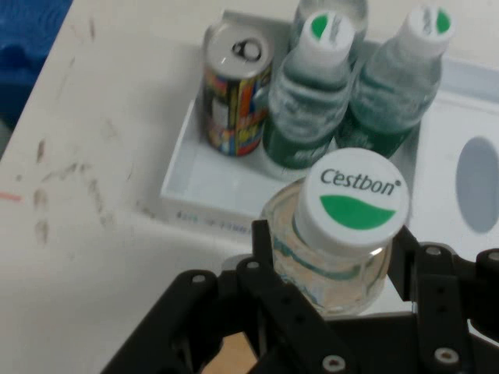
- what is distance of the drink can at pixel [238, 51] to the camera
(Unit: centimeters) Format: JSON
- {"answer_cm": 35.2}
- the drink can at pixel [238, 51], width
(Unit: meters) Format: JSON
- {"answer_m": 0.051}
